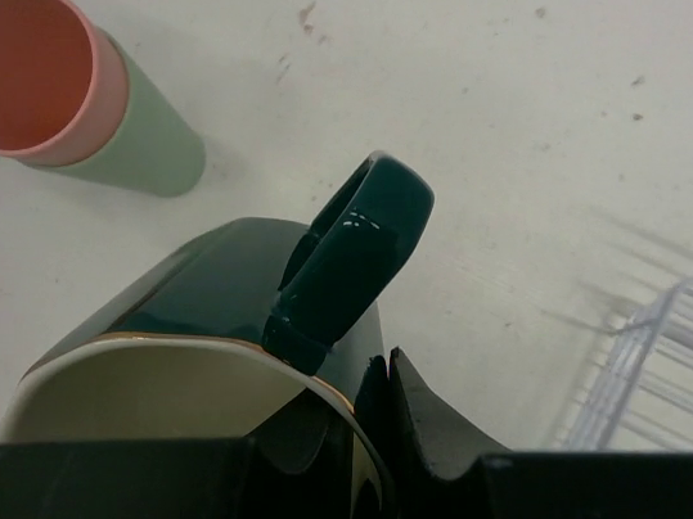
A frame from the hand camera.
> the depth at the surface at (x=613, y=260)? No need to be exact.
36 cm
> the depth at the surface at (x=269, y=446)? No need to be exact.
8 cm
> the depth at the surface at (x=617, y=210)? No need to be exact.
36 cm
